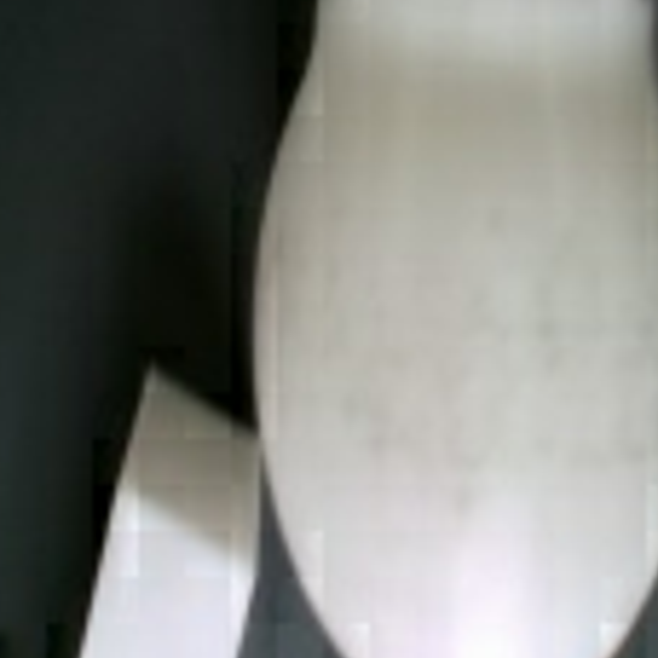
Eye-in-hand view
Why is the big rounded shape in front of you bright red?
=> It isn't red; the big rounded shape is a pale off-white.
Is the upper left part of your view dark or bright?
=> It is dark, nearly black.
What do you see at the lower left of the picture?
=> a pale, straight-edged, slanted piece
Looking from the camera, how much further away is point (158,430) than point (303,303), in centimetres?
=> ~2.1 cm
Let me check the distance from the point seen at (476,331) to point (303,303). (in centimetres)
=> ~2.1 cm
Let me know the depth of the point seen at (476,331). (in centimetres)
=> ~10.0 cm
Tell me how far into the scene point (545,401) sits, measured from the camera. (in centimetres)
=> ~10.0 cm
